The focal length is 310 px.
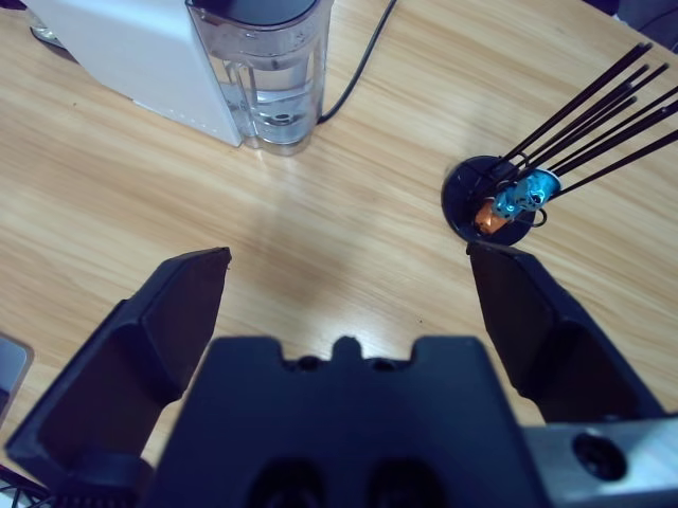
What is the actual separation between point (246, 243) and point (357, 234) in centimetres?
11.9

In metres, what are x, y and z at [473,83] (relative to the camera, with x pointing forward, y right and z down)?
(0.388, 0.156, -0.229)

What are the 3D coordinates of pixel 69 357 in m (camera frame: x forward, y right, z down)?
(0.297, -0.266, 0.086)

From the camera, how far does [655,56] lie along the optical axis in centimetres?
42.6

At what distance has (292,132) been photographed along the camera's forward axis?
0.311 m

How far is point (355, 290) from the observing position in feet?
1.102

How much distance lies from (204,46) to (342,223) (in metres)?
0.192

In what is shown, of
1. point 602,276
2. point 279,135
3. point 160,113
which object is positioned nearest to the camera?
point 279,135

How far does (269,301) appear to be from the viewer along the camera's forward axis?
1.065ft

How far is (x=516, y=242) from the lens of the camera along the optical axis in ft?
1.171

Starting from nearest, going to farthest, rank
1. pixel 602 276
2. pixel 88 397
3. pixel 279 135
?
pixel 88 397, pixel 279 135, pixel 602 276

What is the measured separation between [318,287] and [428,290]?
12.0cm

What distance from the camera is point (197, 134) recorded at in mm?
342

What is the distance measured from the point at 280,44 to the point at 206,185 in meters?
0.182

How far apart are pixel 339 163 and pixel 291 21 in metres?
0.172

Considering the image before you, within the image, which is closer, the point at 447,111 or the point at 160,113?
the point at 160,113

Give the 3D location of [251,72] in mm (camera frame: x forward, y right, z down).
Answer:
(223, -68, -139)

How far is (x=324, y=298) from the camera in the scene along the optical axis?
1.086ft

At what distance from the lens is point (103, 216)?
319 millimetres

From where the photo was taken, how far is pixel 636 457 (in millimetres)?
45

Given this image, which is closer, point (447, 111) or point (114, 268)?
point (114, 268)

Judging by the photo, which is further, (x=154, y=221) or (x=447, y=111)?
(x=447, y=111)

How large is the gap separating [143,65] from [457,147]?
1.061ft
